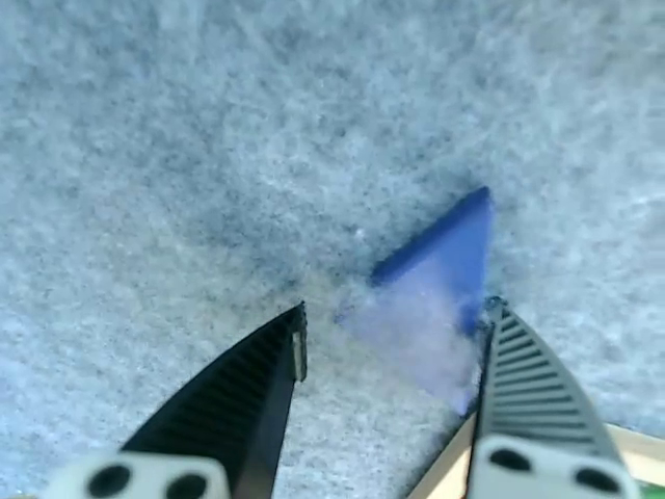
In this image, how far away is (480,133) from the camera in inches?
3.29

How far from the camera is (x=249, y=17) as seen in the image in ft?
0.257

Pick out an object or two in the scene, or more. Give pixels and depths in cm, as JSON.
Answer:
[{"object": "blue triangle", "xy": [442, 265], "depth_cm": 10.1}, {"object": "carpet", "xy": [157, 125], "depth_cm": 9.3}]

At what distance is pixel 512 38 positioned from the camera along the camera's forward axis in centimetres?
7.4

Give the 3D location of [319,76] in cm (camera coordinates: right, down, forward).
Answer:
(-0.2, -3.0, 8.2)

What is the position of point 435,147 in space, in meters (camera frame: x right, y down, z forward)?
(0.019, -0.019, 0.086)

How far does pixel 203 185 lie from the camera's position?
0.099 meters

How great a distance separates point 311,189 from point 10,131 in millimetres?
65

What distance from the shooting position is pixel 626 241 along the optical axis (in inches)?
3.60

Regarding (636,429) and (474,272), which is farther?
(636,429)

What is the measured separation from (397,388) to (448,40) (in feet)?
0.292

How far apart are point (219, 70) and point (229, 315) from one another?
0.062 meters

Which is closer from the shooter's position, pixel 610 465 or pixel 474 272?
pixel 610 465

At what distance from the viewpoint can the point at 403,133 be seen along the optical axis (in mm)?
86

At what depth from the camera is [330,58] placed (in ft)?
0.263

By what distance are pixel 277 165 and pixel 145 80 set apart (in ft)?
0.094

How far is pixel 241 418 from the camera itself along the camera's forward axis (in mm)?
90
